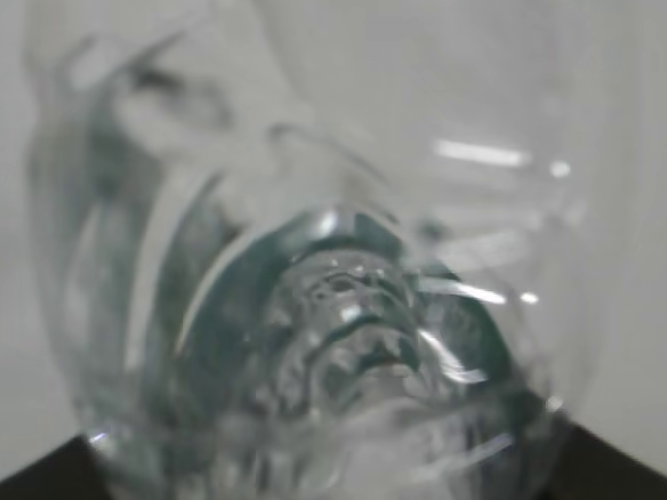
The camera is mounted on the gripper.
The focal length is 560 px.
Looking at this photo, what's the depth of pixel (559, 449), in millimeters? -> 75 millimeters
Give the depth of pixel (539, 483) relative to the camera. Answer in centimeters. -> 6.8 centimeters
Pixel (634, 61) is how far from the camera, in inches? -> 13.4 inches
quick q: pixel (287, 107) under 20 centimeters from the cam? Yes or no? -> no
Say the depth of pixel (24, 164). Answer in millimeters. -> 267 millimeters
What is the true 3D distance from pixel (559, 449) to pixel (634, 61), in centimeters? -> 33.6 centimeters
